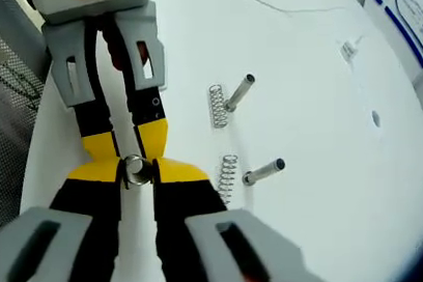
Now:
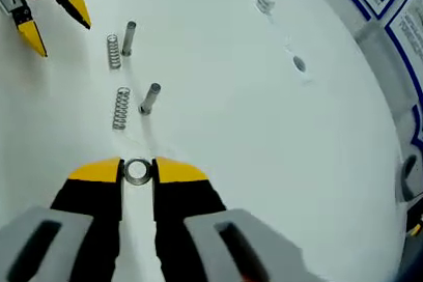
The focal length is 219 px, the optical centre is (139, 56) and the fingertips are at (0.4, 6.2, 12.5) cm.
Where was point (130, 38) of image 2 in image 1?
[243, 92]
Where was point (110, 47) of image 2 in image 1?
[212, 97]
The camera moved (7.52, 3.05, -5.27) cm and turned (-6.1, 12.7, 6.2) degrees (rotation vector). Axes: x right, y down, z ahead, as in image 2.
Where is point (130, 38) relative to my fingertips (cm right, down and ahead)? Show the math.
Same point in image 1: (243, 92)
Lens distortion: too large to triangulate
Estimated depth ≈ 29.1 cm
Right of the camera = (x − centre x) × depth ÷ focal length = (130 − 139) × 29.1 ÷ 219 = -1.2 cm
Down from the camera = (y − centre y) × depth ÷ focal length = (38 − 56) × 29.1 ÷ 219 = -2.4 cm
From the fingertips = (right, down, depth) − fingertips = (-1.2, -2.4, 29.1) − (0.4, 6.2, 12.5) = (-1.6, -8.6, 16.6) cm
Is that point where the fingertips would close? no
